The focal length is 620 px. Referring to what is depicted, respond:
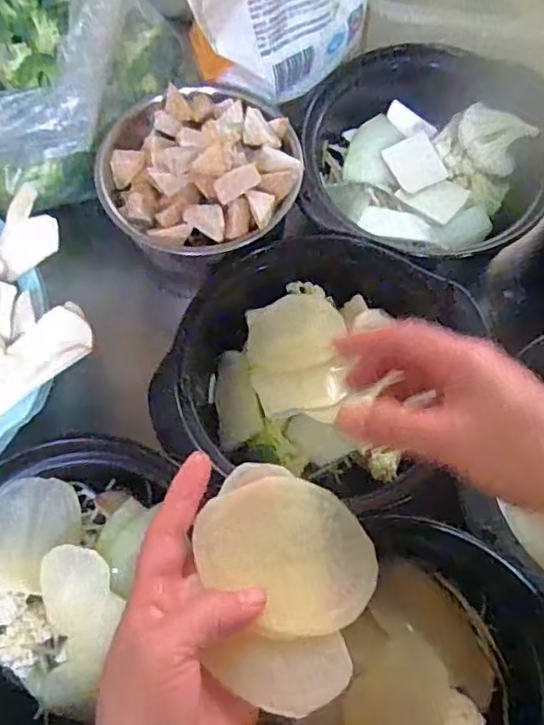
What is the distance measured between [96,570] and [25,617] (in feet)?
0.151

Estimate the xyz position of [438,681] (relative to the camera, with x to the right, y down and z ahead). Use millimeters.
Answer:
(91, 175, 339)

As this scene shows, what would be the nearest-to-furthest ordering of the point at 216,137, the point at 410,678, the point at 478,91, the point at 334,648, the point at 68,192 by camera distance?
the point at 334,648 < the point at 410,678 < the point at 216,137 < the point at 68,192 < the point at 478,91

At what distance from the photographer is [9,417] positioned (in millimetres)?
362

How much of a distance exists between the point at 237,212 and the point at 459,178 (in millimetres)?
191

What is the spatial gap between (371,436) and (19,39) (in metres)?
0.446

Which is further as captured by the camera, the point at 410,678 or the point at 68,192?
the point at 68,192

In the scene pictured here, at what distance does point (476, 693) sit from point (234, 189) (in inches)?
13.33

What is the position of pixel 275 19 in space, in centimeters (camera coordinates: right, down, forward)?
(0.2, -22.1, 40.4)

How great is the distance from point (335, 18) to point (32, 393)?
32.0 cm

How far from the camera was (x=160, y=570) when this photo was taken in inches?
11.15

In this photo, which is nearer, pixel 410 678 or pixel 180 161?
pixel 410 678

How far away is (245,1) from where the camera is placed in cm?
38.7

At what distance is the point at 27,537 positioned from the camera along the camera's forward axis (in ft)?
1.214

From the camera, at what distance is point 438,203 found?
0.473m

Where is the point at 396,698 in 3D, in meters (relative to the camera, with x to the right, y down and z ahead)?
(0.068, 0.184, 0.339)

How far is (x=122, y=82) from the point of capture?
440 mm

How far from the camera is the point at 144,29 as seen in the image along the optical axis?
454mm

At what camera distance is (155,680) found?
230mm

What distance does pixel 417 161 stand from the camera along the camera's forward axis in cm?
47.7

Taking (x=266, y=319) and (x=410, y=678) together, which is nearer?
(x=410, y=678)

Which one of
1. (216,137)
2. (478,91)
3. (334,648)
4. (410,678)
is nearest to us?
(334,648)

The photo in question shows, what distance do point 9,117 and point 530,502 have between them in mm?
371
